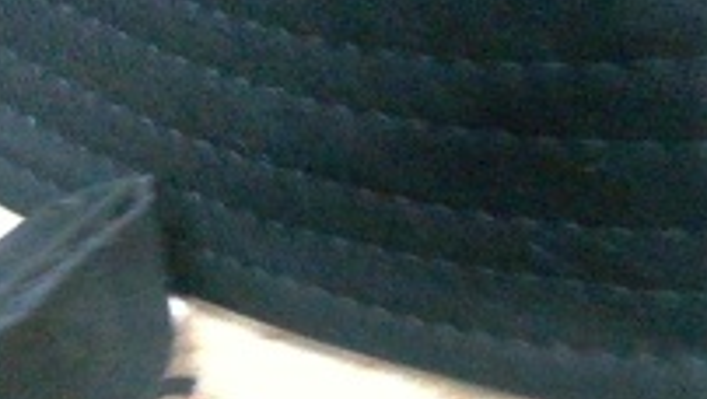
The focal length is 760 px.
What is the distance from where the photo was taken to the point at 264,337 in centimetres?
9.9

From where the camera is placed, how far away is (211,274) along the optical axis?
0.10m

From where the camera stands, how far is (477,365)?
90 millimetres

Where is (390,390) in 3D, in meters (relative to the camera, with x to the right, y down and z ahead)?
(0.005, 0.023, 0.093)

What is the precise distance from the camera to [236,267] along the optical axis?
99 mm

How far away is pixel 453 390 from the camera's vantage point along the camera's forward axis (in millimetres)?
92

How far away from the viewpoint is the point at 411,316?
0.09 meters

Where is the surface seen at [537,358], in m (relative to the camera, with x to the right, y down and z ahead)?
(0.022, 0.019, 0.088)

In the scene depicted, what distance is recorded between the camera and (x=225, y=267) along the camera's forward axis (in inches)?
3.92

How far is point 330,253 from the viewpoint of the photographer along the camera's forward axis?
9.5cm

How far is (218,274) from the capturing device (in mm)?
100
